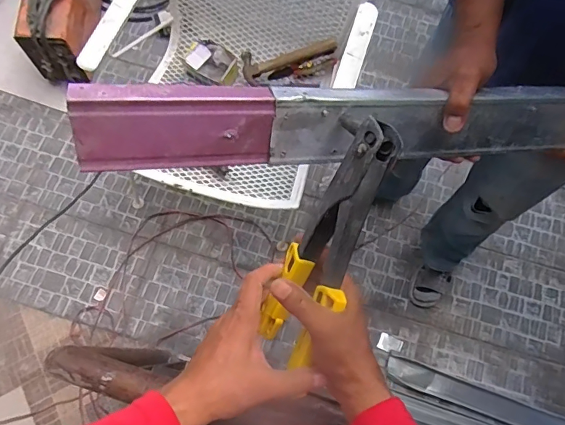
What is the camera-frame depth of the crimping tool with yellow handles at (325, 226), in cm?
40.7
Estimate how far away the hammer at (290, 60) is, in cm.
122.7
